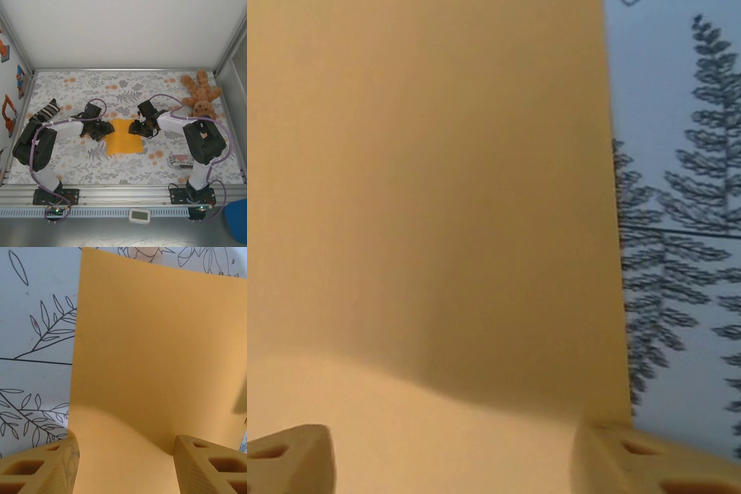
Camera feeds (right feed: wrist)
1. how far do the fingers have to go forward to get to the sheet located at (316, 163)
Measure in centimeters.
Around 3 centimeters.
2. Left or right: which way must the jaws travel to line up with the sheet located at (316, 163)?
Left.
